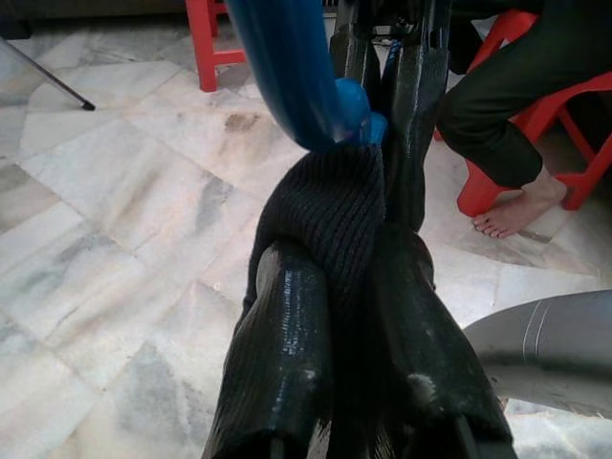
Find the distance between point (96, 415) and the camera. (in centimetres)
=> Point (96, 415) sits about 80cm away.
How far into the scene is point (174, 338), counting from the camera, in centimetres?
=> I'd estimate 89cm.
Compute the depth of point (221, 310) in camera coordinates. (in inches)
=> 36in from the camera.
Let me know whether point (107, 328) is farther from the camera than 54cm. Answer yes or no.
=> yes
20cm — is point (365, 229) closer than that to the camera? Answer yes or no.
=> yes
